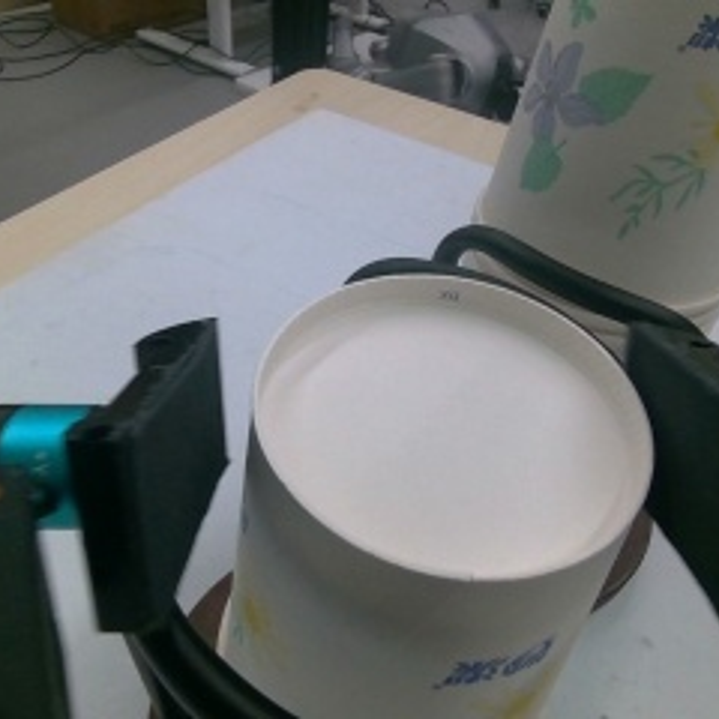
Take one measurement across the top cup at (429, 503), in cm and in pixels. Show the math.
Actual size: about 4.2 cm
Opposite edges: (248, 478), (625, 530)
Size in the image = sqrt((625 - 248)^2 + (530 - 478)^2) = 381 px
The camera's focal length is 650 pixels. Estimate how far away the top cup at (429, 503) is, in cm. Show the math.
Distance from the camera = focal length * actual size / size in the image = 650 * 4.2 / 381 = 7.2 cm
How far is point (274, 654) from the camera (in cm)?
8.2
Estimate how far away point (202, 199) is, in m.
0.381
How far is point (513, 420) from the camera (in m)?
0.081
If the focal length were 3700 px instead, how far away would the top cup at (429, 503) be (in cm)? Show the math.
Distance from the camera = focal length * actual size / size in the image = 3700 * 4.2 / 381 = 40.8 cm
